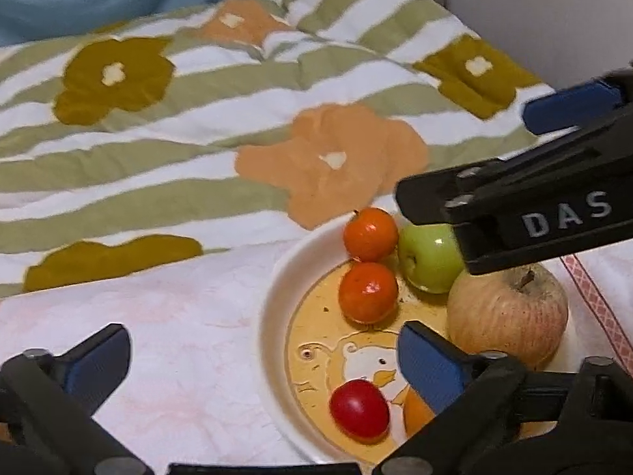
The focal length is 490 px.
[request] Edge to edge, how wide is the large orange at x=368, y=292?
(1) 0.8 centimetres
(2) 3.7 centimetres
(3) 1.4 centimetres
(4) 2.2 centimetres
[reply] 2
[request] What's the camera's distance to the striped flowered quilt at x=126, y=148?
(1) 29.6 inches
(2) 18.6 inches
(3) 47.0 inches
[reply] 1
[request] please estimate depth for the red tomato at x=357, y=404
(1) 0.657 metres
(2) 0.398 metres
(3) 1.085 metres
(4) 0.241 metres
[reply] 4
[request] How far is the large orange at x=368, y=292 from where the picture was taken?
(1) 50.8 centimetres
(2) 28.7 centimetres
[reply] 2
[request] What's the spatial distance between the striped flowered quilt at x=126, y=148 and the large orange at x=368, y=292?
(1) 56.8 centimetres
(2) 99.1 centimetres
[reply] 1
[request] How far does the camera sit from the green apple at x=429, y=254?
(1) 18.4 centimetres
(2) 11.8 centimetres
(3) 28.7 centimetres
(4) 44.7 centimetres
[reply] 3
